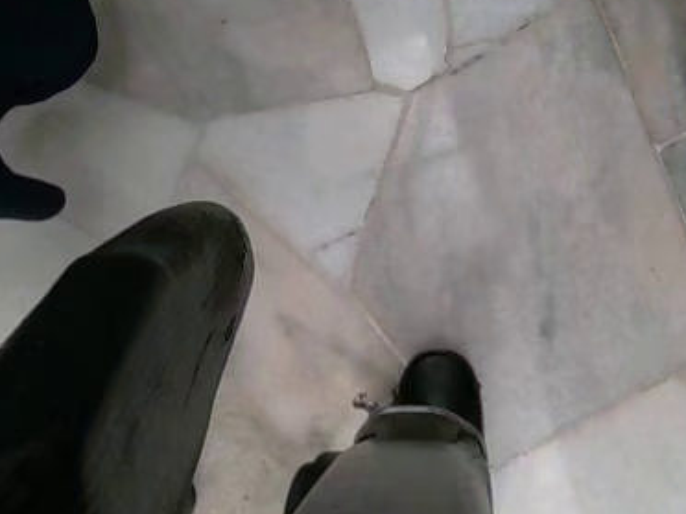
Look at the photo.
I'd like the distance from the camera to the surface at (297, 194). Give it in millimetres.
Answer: 644 mm
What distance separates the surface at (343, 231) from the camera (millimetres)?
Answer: 637 mm
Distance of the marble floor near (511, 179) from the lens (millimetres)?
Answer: 613 mm
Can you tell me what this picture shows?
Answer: Dark gripper parts are seen from above, over a floor of pale, irregularly shaped stone slabs, with dark shapes at the upper left.
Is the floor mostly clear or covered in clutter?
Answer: Mostly clear
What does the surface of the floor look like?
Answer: Irregular pale stone slabs with grey streaks
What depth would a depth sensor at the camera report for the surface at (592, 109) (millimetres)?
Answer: 602 mm
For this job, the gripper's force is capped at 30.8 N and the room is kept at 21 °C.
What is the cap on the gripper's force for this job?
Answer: The gripper's force is capped at 30.8 N.
